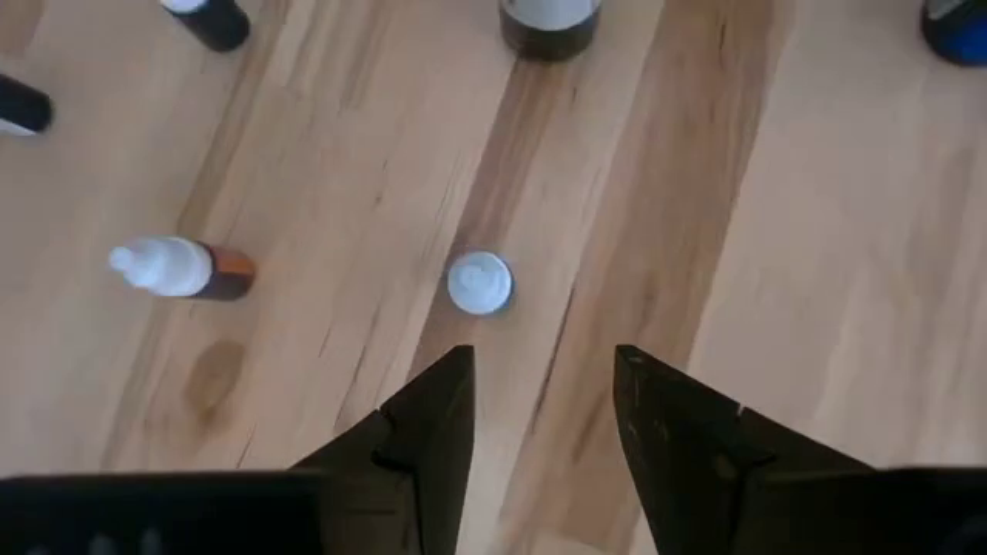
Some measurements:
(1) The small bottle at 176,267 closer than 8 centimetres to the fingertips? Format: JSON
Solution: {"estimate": false}
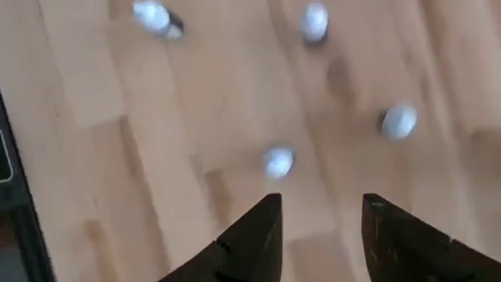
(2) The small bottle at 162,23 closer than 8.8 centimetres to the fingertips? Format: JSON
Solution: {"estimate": false}
